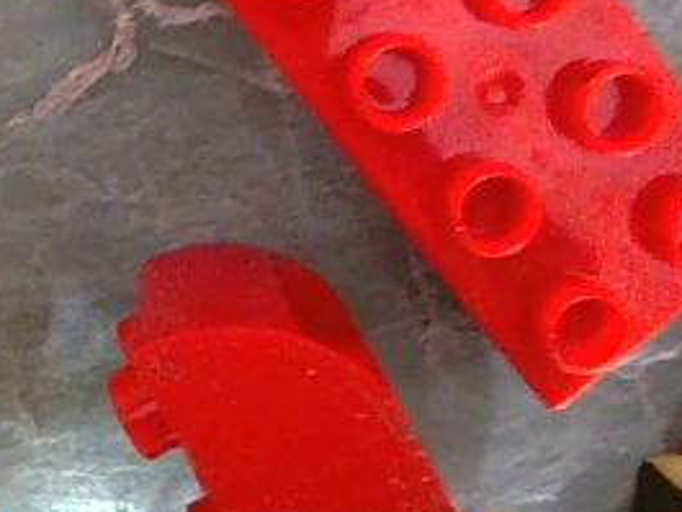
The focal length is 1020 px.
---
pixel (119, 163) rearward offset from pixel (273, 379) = 1.0 in
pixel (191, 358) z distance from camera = 3.6 in
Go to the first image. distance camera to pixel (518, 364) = 4.2 in
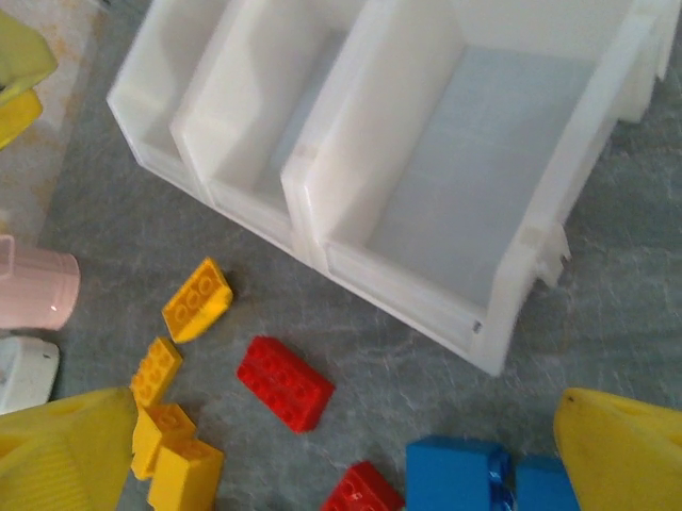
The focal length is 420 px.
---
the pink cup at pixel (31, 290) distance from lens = 16.6 in
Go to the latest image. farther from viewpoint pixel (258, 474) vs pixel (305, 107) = Pixel (305, 107)
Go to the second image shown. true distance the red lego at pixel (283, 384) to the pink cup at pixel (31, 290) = 13.0 in
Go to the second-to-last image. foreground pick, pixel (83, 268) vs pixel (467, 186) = Pixel (467, 186)
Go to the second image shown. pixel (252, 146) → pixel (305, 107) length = 2.1 in
